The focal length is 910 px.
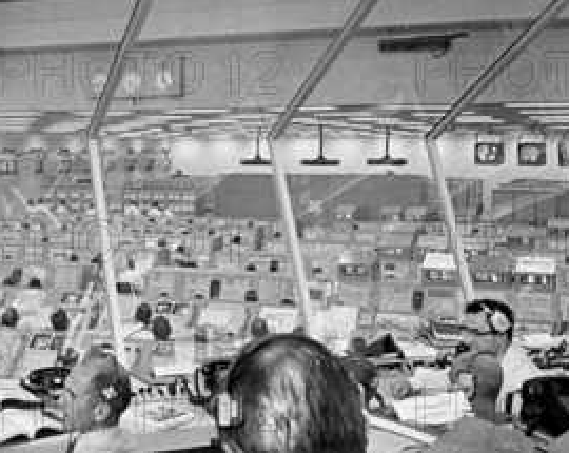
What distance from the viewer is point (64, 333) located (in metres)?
4.79

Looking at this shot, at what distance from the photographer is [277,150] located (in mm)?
5192

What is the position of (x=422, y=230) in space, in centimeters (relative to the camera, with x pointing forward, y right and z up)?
(570, 84, -2)

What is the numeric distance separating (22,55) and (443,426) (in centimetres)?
290

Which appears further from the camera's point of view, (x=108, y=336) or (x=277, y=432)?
(x=108, y=336)

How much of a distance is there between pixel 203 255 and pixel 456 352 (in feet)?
5.30

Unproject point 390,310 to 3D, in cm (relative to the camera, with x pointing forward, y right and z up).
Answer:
(542, 61, -49)

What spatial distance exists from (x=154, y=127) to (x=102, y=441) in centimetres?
283

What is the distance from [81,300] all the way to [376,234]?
6.01 feet

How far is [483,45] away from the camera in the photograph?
17.1ft

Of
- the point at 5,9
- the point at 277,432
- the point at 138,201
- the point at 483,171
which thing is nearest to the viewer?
the point at 277,432

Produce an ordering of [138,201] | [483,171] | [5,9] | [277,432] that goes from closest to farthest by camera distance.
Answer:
[277,432] < [5,9] < [138,201] < [483,171]

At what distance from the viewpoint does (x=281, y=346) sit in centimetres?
131

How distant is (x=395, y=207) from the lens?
575 cm

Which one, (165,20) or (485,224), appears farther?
(485,224)

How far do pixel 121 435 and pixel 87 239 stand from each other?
2.51 m

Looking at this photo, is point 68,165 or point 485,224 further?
point 485,224

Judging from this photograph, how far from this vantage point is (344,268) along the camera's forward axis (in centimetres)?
542

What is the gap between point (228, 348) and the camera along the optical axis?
4890mm

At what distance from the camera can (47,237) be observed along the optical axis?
5.12 meters

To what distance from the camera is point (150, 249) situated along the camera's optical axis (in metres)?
5.10

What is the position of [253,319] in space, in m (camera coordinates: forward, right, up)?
(5.04, -0.17, -0.51)

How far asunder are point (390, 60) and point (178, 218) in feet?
5.00
